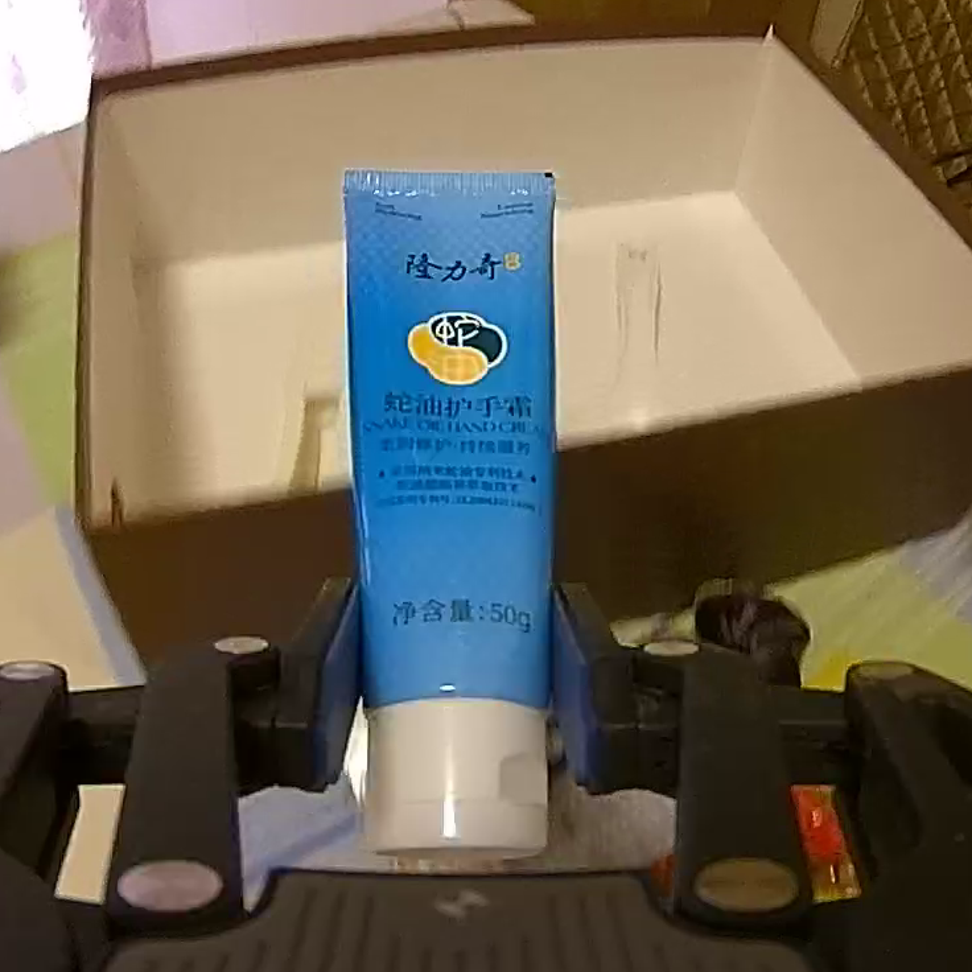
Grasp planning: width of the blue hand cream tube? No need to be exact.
About 3 cm
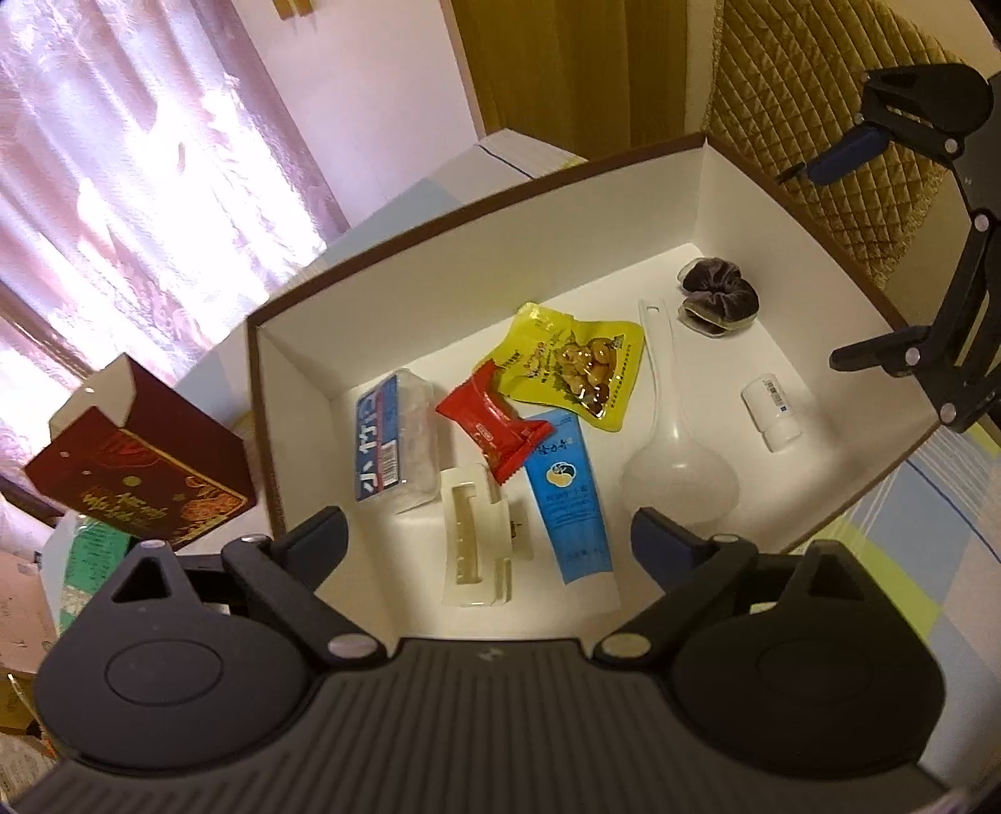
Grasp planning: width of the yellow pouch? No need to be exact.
About 6 cm
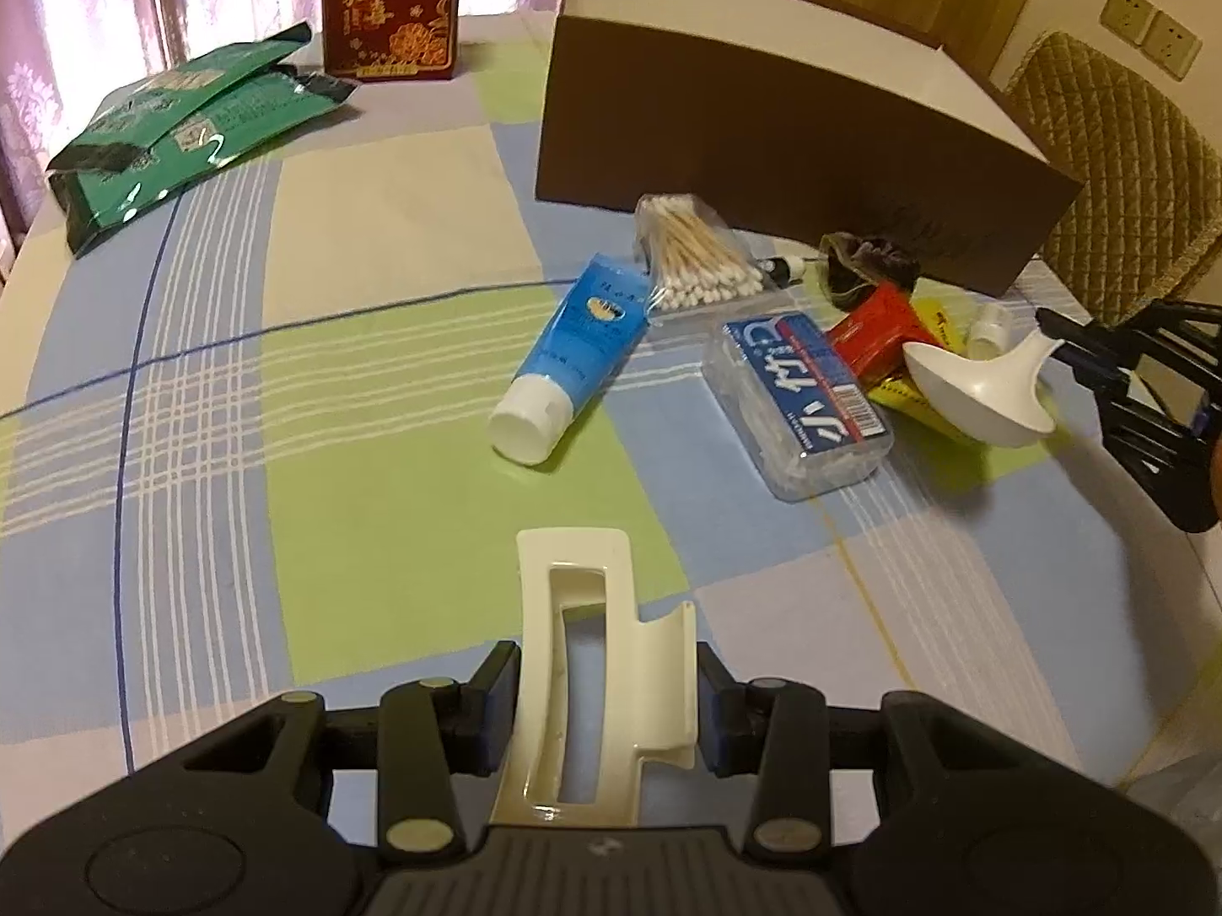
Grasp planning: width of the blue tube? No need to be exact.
About 3 cm
